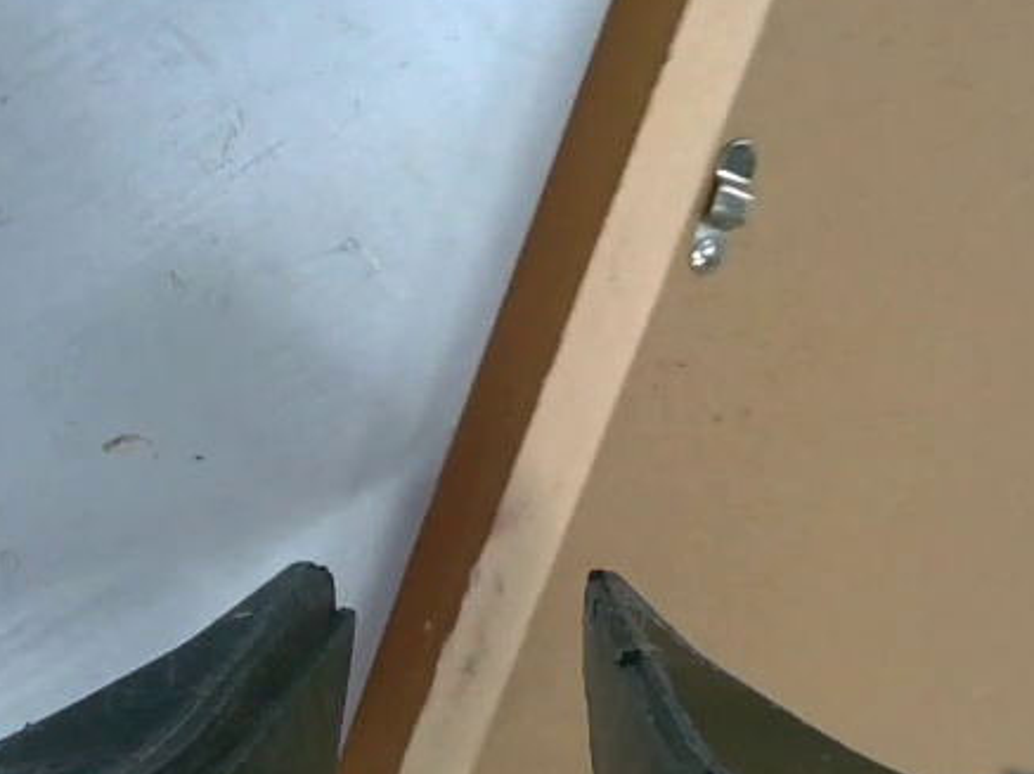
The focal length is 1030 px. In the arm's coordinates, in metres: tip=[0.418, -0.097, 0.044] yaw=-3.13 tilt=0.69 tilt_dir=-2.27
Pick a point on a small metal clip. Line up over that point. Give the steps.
Small metal clip: pixel (732, 197)
Going straight down, the gripper lands at: (378, 509)
Error right in the image: about 0.065 m
Error up in the image: about 0.049 m
Image right, in the arm's axes = (cos(yaw), sin(yaw)) = (cos(-3.13), sin(-3.13)) = (-1.000, -0.012)
Image up, in the arm's axes = (-sin(yaw), cos(yaw)) = (0.012, -1.000)
Move = error right * image right + error up * image up = 0.065 * (-1.000, -0.012) + 0.049 * (0.012, -1.000) = (-0.064, -0.050) m
Target = tip + move = (0.418, -0.097) + (-0.064, -0.050) = (0.354, -0.147) m
Distance to move = sqrt((-0.064)^2 + (-0.050)^2) = 0.081 m
Already lined up (within 0.02 m)? 0.081 >= 0.02, so no
